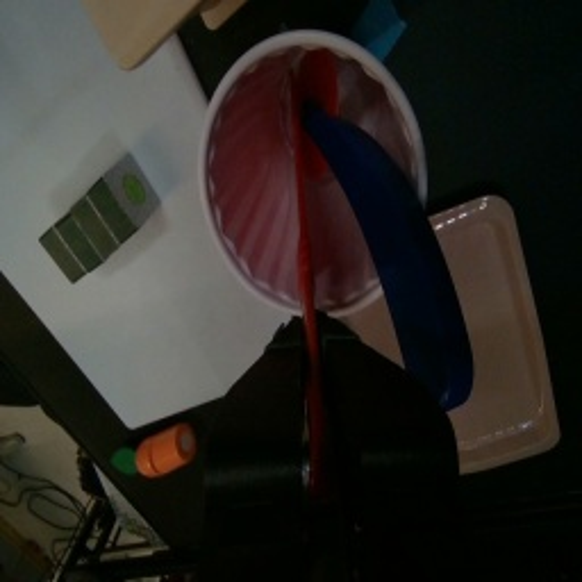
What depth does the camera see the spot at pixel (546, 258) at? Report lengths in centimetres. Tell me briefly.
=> Approximately 26.9 cm.
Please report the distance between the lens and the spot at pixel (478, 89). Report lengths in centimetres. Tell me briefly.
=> Roughly 22.9 cm.
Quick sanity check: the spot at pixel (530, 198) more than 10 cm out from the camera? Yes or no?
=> yes
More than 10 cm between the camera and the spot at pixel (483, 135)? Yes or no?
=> yes
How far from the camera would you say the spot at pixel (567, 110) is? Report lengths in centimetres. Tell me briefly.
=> Depth: 22.6 cm.
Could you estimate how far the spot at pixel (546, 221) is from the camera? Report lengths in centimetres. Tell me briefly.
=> About 25.8 cm from the camera.
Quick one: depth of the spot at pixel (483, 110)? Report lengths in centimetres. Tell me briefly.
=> Roughly 23.3 cm from the viewpoint.
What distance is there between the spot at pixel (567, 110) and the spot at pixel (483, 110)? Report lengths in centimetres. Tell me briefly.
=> roughly 5.1 cm
